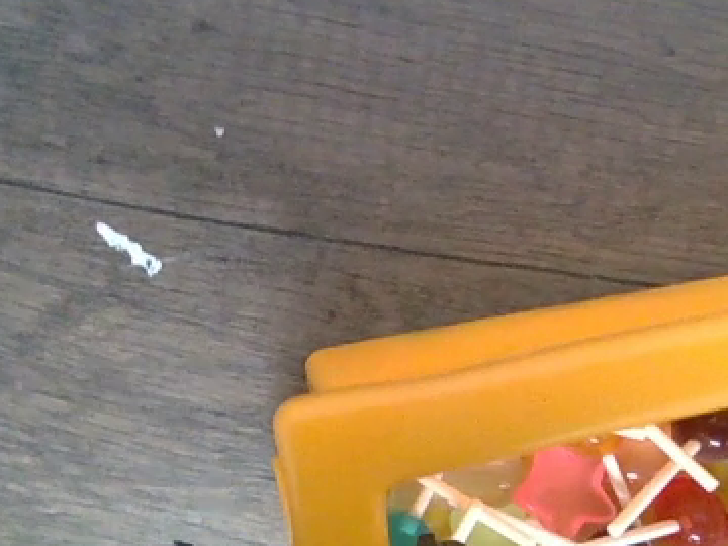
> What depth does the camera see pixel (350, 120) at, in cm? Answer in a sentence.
From where the picture was taken, pixel (350, 120) is about 15.8 centimetres away.
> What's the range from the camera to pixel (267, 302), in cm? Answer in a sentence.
Pixel (267, 302) sits 15.8 centimetres from the camera.
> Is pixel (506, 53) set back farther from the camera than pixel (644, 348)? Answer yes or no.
yes
